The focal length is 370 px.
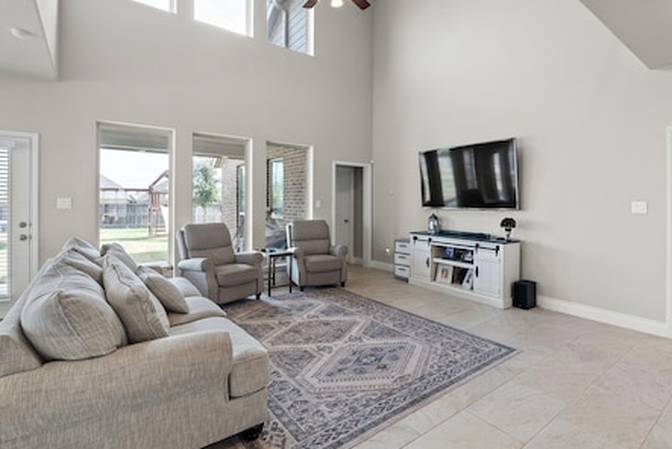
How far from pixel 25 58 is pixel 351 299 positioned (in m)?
4.26

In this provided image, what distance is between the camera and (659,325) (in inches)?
135

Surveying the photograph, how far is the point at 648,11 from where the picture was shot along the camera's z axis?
232 cm

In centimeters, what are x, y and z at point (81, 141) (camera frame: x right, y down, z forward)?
(-300, -101, 459)

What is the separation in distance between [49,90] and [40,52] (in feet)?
3.14

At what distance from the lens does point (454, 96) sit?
538cm

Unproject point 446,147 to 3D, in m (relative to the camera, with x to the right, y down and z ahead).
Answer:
(1.71, -1.18, 5.39)

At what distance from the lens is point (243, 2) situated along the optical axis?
5.71 meters

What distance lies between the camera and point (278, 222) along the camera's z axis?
21.2 ft

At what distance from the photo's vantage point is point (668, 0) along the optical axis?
2.17 metres

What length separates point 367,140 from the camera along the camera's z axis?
702 cm

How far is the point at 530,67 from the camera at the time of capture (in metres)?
4.34

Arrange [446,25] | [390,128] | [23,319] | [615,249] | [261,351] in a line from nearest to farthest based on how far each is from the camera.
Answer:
[23,319] < [261,351] < [615,249] < [446,25] < [390,128]

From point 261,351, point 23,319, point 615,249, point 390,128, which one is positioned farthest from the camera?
point 390,128

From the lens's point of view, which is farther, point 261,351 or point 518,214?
point 518,214

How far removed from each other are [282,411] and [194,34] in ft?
16.6

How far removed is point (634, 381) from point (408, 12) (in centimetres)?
612

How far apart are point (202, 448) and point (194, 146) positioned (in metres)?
4.35

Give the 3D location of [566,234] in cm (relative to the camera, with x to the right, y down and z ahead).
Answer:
(275, 11, 414)

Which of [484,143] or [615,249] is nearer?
[615,249]

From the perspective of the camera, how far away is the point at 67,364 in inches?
64.8

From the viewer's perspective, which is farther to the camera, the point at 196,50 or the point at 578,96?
the point at 196,50

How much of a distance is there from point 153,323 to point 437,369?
6.63 ft
